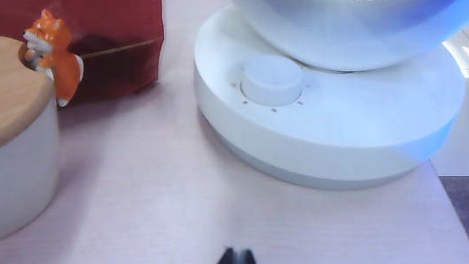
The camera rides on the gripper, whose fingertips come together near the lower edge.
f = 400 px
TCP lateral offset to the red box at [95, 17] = Left by 11.9 centimeters
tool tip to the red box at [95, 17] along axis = 20.5 centimeters
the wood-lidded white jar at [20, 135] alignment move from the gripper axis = Left by 10.9 centimeters / down by 2.5 centimeters
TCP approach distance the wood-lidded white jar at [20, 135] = 8.5 centimeters
